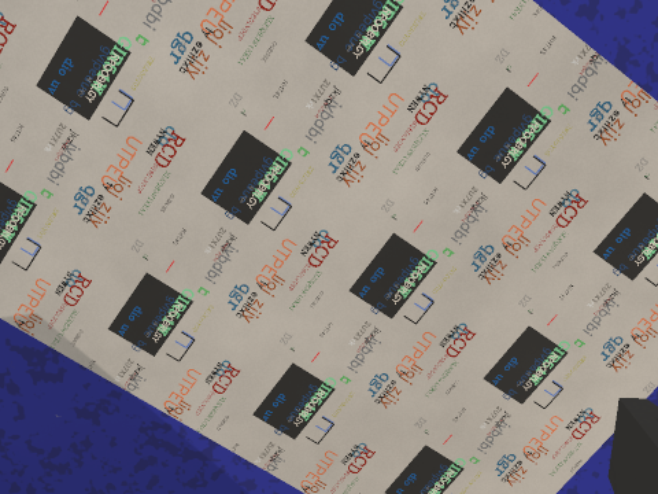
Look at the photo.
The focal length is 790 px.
Looking at this photo, is the spot at (609, 413) or the spot at (443, 51) farther from where the picture was taken?
The spot at (609, 413)
Let me check the distance from the spot at (443, 51) to the spot at (631, 279). Report lengths in inches.
4.5 inches
What is the depth value of the spot at (559, 459)? Report lengths in inches.
13.1 inches
Less than 20 inches between the lens and the spot at (106, 319)? (yes/no)
Yes
What depth would a depth sensor at the camera report for the spot at (139, 427)? Report lengths in inches.
12.9 inches
Can you estimate how far the spot at (609, 413) is from the spot at (106, 319)? Report lengths in inches.
8.1 inches
How far back from the lens is the spot at (631, 279)? Report lengths in inches.
12.0 inches
